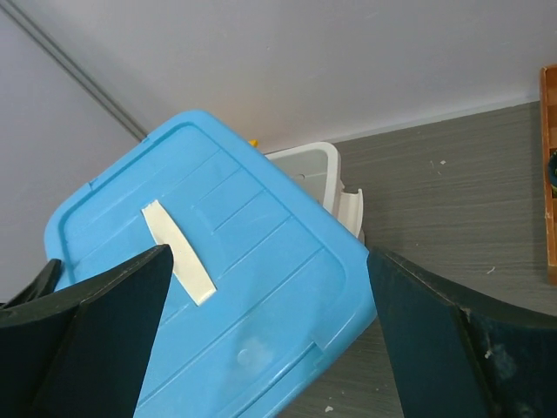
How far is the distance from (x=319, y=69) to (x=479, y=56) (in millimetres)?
266

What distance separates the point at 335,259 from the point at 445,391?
6.60 inches

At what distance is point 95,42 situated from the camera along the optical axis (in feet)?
2.492

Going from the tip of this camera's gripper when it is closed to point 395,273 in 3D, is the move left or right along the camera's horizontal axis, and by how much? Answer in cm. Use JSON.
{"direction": "right", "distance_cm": 4.3}

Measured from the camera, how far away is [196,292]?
0.279m

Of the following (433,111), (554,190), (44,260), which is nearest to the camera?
(554,190)

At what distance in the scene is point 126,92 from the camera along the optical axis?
865 mm

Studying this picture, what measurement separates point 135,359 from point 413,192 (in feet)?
1.766

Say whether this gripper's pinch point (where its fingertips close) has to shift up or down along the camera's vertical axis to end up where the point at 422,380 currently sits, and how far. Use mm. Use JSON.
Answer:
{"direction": "down", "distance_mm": 30}

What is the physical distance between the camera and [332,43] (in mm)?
603

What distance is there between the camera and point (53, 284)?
321 mm

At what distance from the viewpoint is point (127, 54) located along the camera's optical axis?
2.496 ft

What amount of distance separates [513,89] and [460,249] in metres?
0.316

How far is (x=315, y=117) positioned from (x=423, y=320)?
703 millimetres

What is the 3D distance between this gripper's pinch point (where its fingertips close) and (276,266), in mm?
119

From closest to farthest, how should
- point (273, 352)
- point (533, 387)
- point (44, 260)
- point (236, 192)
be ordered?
point (533, 387) < point (273, 352) < point (236, 192) < point (44, 260)

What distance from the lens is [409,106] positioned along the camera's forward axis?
2.165 feet

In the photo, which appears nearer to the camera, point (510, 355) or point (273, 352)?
point (510, 355)

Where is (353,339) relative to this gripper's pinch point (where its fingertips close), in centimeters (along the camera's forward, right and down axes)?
(7.3, 5.4, 6.4)

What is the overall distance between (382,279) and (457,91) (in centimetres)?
60.6

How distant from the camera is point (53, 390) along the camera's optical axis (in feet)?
0.234

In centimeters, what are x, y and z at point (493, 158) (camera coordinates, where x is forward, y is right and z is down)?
(52.5, 34.1, -8.4)

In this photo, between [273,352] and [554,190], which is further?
[554,190]

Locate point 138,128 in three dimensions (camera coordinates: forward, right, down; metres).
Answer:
(0.955, -0.379, -0.237)

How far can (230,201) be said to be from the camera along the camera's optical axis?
0.317 metres

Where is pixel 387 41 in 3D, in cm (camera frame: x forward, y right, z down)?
(57.1, 19.2, -28.9)
